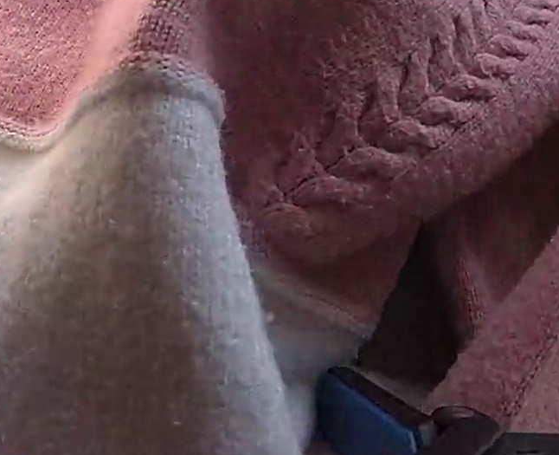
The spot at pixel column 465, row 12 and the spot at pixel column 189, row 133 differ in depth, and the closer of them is the spot at pixel column 189, row 133.
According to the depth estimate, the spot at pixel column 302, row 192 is thirteen centimetres from the camera.
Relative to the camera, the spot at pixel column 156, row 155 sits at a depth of ten centimetres.
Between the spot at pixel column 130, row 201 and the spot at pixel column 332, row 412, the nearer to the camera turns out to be the spot at pixel column 130, row 201.
